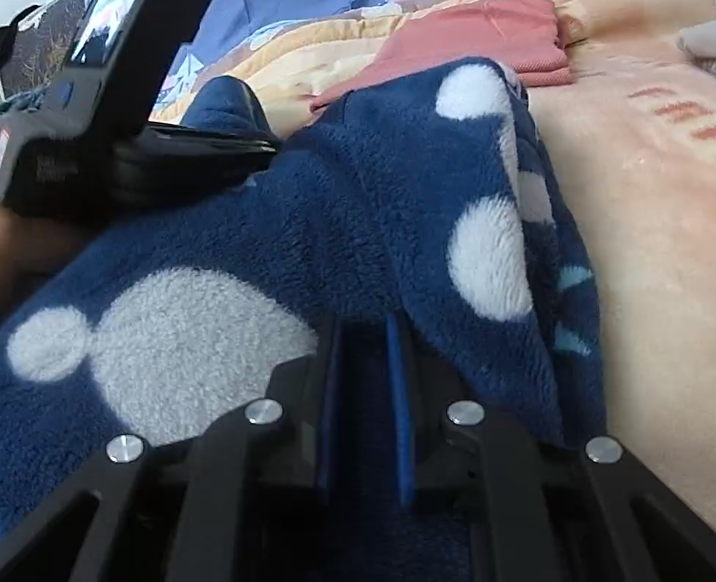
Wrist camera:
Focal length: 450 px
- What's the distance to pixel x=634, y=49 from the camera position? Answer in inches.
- 13.1 inches
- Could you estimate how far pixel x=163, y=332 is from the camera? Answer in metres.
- 0.114 metres
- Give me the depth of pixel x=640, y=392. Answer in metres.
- 0.103 metres
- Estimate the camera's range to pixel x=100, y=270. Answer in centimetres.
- 12.9 centimetres
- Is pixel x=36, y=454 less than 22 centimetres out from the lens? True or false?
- true
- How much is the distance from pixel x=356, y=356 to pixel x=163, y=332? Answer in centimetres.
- 5.2 centimetres
